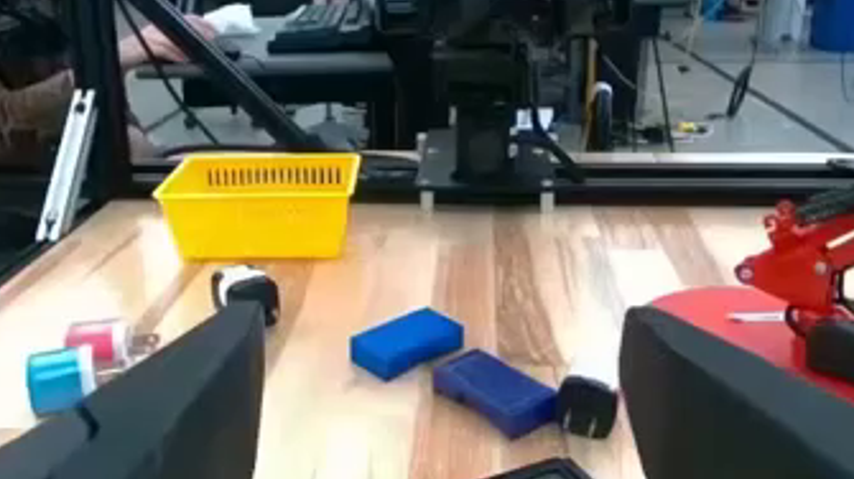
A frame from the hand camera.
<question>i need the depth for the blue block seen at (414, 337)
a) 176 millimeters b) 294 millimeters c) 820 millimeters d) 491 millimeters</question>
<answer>d) 491 millimeters</answer>
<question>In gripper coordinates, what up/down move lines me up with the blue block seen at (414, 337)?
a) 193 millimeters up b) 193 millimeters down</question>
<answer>b) 193 millimeters down</answer>
